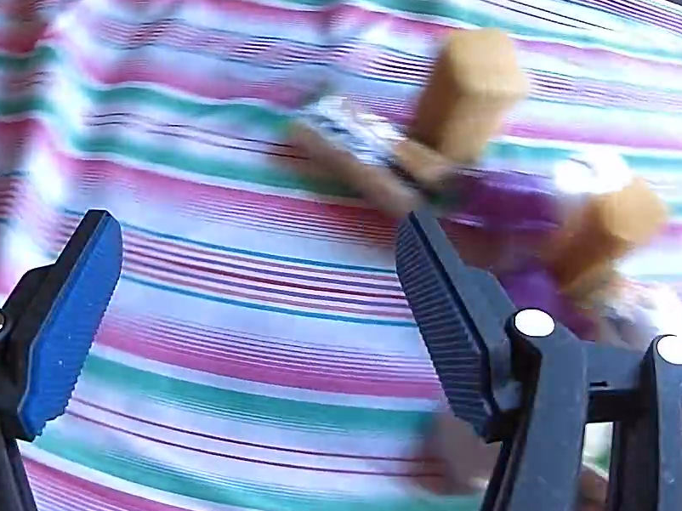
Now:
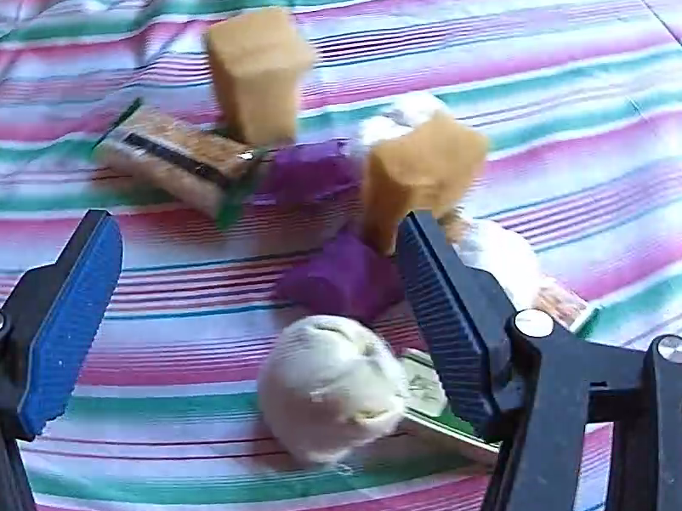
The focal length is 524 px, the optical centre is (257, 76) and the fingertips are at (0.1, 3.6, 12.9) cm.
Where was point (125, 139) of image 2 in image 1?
[317, 120]
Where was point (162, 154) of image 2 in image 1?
[359, 146]
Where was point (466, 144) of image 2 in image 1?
[656, 212]
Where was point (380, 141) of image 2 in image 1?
[596, 192]
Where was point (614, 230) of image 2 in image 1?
out of view
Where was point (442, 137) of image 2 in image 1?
[643, 202]
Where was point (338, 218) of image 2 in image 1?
[514, 251]
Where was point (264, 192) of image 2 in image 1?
[471, 212]
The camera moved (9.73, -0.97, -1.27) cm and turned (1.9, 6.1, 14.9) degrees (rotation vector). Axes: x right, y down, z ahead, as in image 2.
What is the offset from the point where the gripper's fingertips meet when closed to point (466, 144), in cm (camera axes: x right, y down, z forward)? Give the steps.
In image 1: (656, 212)
Lens distortion: too large to triangulate
Depth by eye ≈ 24.5 cm
Right of the camera ≈ 10.4 cm
Down from the camera ≈ 3.4 cm
From the fingertips = (right, down, depth) - fingertips = (10.4, 3.4, 24.5) - (0.1, 3.6, 12.9) = (10.3, -0.2, 11.6) cm
Between the fingers? no
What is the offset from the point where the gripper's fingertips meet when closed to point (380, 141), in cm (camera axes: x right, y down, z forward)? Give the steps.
In image 1: (596, 192)
Lens distortion: too large to triangulate
Depth by eye ≈ 24.1 cm
Right of the camera ≈ 5.8 cm
Down from the camera ≈ 3.1 cm
From the fingertips = (right, down, depth) - fingertips = (5.8, 3.1, 24.1) - (0.1, 3.6, 12.9) = (5.7, -0.5, 11.2) cm
Between the fingers? no
